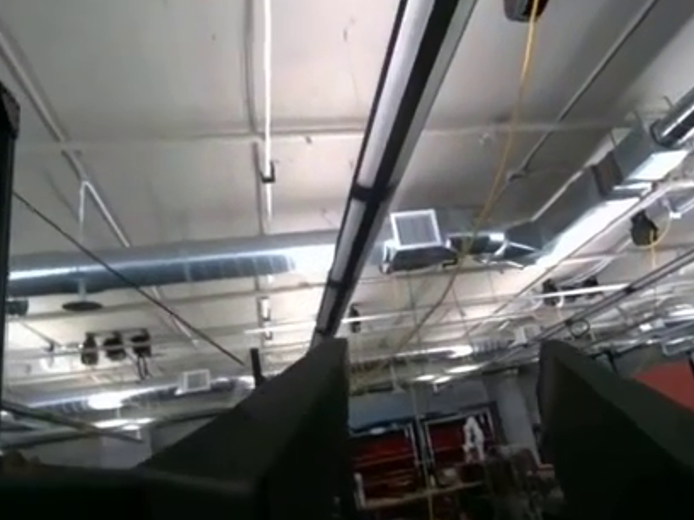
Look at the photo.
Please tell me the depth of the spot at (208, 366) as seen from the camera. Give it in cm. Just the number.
513.3

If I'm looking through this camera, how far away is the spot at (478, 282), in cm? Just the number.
483.4

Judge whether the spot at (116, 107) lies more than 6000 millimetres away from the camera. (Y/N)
N

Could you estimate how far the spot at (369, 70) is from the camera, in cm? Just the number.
244.5

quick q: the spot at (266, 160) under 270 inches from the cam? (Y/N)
Y

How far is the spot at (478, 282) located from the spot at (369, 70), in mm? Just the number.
2824

